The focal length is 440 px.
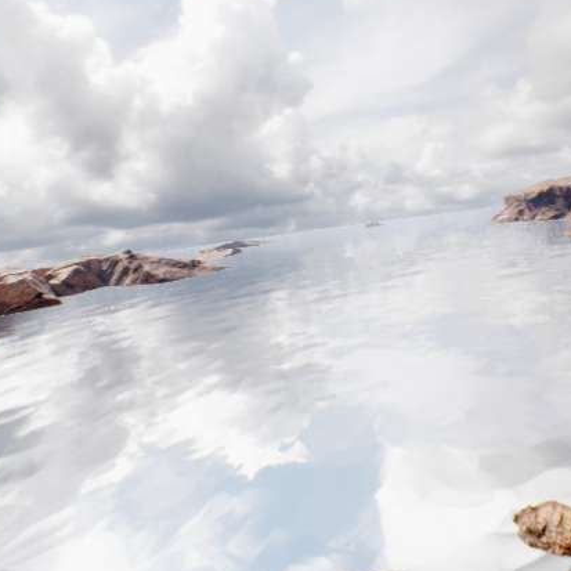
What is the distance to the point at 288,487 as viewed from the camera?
2131 centimetres

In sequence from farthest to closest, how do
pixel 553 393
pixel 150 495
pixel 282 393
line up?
pixel 282 393 → pixel 553 393 → pixel 150 495

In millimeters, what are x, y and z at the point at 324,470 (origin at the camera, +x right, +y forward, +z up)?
(1956, 22104, -8865)

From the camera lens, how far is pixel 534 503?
1727 centimetres

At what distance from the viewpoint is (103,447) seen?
28.9 meters

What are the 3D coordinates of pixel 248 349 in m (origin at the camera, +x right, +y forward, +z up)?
(-3.61, 45.92, -6.33)

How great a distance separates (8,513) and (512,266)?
71005 mm

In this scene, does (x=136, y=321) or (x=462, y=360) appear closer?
(x=462, y=360)

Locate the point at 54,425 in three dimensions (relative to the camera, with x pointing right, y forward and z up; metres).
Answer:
(-16.41, 33.93, -9.88)

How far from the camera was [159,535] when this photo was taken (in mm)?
19635

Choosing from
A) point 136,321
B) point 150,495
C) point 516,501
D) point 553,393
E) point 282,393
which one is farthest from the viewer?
point 136,321

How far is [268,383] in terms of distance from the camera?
115 ft

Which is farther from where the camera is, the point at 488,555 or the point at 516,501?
the point at 516,501

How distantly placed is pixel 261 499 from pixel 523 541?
34.7ft

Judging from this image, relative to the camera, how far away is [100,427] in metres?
32.0

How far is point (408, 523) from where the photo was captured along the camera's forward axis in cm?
1759

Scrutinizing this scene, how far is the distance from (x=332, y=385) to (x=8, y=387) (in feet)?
108

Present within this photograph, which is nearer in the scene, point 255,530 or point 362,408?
point 255,530

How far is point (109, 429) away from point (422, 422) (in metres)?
20.5

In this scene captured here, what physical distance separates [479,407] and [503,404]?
4.69ft

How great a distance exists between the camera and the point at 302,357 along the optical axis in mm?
40346

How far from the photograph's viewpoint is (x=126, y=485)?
2396cm

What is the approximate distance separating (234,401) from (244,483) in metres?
10.6
